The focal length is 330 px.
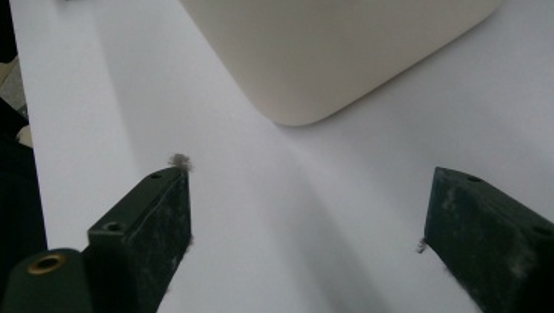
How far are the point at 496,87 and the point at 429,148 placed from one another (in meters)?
0.051

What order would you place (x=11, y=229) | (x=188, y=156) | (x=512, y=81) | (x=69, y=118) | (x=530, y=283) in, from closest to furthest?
1. (x=530, y=283)
2. (x=512, y=81)
3. (x=188, y=156)
4. (x=69, y=118)
5. (x=11, y=229)

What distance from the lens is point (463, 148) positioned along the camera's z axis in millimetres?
172

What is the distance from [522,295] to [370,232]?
0.102m

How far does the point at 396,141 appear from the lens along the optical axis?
0.185m

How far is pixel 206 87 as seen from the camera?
9.59 inches

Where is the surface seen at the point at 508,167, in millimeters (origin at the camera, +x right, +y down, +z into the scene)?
(114, 5, 162)

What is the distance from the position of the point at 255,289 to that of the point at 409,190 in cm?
9.5

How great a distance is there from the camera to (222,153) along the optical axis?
0.215 meters

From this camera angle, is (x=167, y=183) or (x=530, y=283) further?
(x=167, y=183)

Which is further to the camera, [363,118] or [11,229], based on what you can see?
[11,229]

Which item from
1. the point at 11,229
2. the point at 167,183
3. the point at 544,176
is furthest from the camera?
the point at 11,229

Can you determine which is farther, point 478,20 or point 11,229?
point 11,229

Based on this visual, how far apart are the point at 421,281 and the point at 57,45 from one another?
1.223 feet

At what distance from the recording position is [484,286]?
2.96 inches

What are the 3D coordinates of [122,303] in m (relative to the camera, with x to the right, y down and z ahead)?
(-0.033, 0.031, 0.069)

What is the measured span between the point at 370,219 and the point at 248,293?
7.4 centimetres

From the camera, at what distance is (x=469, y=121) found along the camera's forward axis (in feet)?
0.584

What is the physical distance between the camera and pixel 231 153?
0.213 metres

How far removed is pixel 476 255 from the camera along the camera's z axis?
0.256ft

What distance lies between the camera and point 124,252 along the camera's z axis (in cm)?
6.6

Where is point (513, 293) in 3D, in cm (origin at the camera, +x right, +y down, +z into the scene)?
(4.9, 2.8, 6.8)

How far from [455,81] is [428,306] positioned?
123 mm
